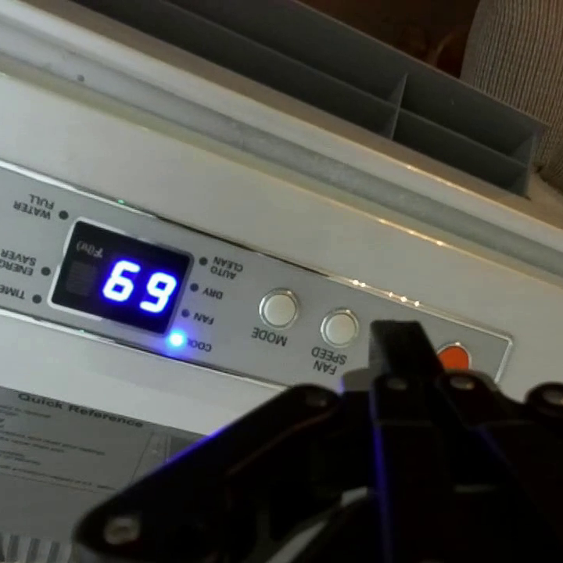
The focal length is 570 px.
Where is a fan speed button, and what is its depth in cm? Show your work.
Position in the image: (339, 328)
Opposite edges: (326, 341), (353, 314)
Size in pixels = sqrt((353 - 326)^2 + (341 - 314)^2) = 38 px
Physical size: about 1.5 cm
Depth = focal length * physical size / size in pixels = 570 * 1.5 / 38 = 22.5 cm
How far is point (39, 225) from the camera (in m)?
0.192
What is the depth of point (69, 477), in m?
0.262
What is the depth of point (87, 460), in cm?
25.5
